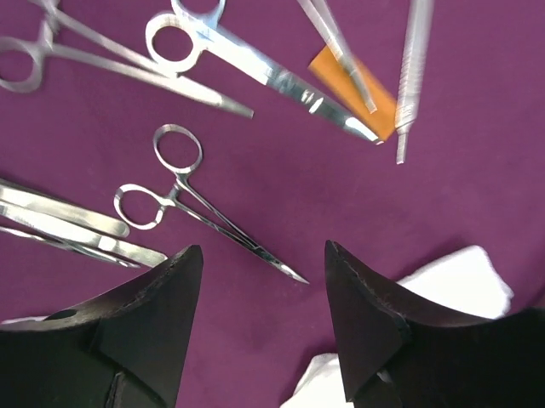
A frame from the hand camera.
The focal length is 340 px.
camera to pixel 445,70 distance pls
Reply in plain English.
About 0.19 metres.
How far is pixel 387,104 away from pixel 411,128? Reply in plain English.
Best guess: 0.02 metres.
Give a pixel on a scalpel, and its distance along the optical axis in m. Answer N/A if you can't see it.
414,76, 0.19 metres
